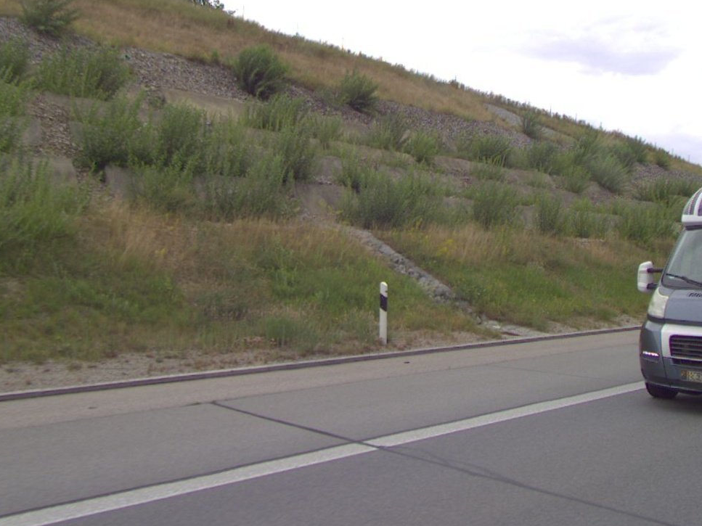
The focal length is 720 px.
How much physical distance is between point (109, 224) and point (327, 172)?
12.6 m

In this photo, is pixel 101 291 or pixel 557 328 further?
pixel 557 328

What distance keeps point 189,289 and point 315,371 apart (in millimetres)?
3687

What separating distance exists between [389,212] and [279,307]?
31.4 ft

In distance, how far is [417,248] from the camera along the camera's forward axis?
1903 centimetres

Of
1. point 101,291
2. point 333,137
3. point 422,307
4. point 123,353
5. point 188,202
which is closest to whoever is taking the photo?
point 123,353

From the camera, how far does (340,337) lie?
1248 centimetres

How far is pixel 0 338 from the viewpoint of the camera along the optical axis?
31.8ft

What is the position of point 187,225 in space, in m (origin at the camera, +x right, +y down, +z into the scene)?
(-3.61, -0.80, 15.78)

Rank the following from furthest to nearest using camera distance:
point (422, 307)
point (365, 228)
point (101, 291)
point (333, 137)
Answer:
point (333, 137), point (365, 228), point (422, 307), point (101, 291)

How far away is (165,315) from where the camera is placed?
11.9 metres

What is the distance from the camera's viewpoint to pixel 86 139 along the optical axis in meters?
18.2

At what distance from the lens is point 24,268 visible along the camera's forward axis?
1169 cm

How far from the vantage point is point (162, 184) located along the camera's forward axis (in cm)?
1679

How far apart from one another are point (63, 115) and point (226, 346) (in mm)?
13818

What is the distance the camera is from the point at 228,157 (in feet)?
69.3

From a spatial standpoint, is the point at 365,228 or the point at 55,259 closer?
the point at 55,259

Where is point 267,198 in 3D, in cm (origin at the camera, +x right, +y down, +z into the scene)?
(-226, -167, 1931)

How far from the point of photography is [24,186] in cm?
1453

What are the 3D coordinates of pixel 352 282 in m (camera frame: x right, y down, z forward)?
(0.02, 0.41, 15.51)

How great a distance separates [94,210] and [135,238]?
4.84 feet

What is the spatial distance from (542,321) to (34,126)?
13958mm

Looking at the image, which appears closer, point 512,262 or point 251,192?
point 251,192
